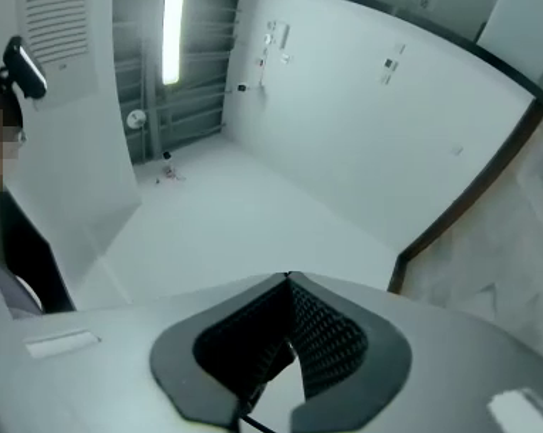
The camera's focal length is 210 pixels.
Camera-to-point [320, 64] range in cm? A rough figure will do. Don't use digits.
One hundred seventy-four centimetres
What distance is there between point [384, 162] and point [334, 286] in cm? A rough figure will do. Don't use digits.
Two hundred twenty-one centimetres
Which sits closer to the camera, point [384, 162] or point [334, 286], in this frame?
Point [334, 286]
Along the viewing direction, how far away is point [211, 236] in cm? A rough figure will do. Don't use digits.
Two hundred twenty centimetres
Where along the depth axis is point [363, 176], counting from the camera in cm? A rough figure will do. Don't use digits.
Two hundred eighteen centimetres
Check: point [381, 202] nearer than 100 centimetres to camera?
No
